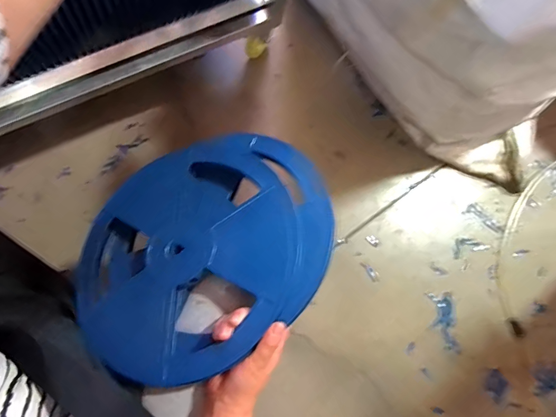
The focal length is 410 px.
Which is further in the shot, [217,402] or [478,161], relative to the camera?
[478,161]

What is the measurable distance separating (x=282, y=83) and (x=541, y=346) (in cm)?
87.6

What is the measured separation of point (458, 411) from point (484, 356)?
140 millimetres

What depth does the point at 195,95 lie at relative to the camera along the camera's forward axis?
104.1cm

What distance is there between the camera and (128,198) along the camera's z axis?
60.0 centimetres

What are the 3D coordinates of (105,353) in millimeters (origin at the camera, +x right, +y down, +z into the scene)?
(-215, 181, 489)

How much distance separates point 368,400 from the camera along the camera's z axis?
915mm

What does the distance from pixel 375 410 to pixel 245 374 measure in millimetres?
582

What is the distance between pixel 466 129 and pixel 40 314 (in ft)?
3.020

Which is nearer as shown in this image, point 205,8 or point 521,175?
point 205,8

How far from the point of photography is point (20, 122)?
80.7 centimetres

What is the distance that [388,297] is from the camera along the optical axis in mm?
986

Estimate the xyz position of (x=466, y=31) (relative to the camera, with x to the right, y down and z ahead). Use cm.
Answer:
(33.4, -31.6, 75.5)

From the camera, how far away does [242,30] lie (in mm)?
906

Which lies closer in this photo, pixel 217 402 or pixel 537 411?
pixel 217 402

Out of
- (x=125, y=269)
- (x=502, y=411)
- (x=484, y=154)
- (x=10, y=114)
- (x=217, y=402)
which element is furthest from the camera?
(x=484, y=154)

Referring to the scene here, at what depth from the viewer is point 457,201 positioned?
1.069 m

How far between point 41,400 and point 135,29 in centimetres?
76.6

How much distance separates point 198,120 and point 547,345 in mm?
989

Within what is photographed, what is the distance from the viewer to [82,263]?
572mm

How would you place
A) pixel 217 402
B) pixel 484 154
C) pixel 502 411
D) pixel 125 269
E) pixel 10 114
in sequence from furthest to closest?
pixel 484 154 > pixel 502 411 > pixel 10 114 > pixel 125 269 > pixel 217 402

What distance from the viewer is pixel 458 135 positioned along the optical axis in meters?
0.976

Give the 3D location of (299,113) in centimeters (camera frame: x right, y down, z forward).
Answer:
(5.4, -24.9, 107.2)
